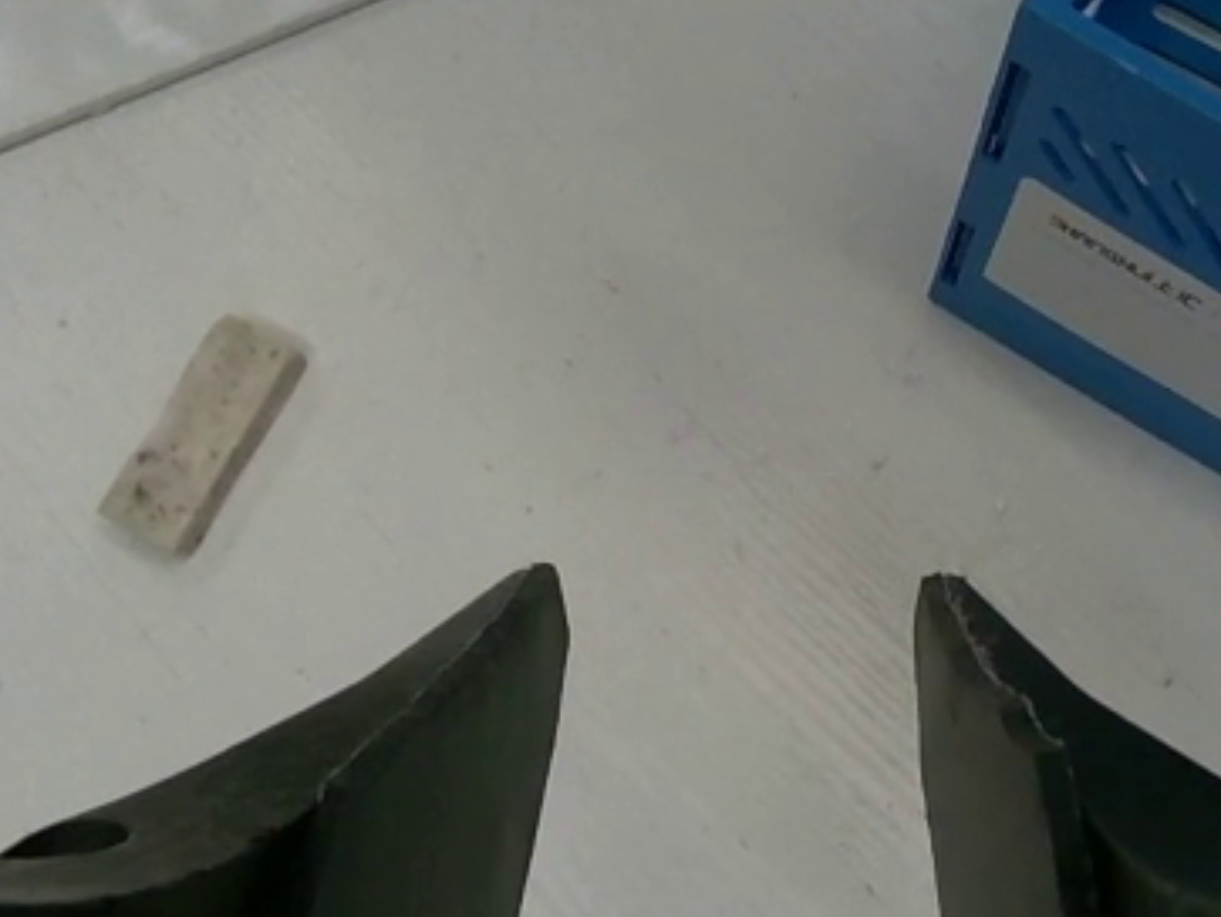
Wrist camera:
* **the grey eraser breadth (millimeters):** 23
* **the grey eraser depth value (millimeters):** 299
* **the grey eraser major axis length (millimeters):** 57
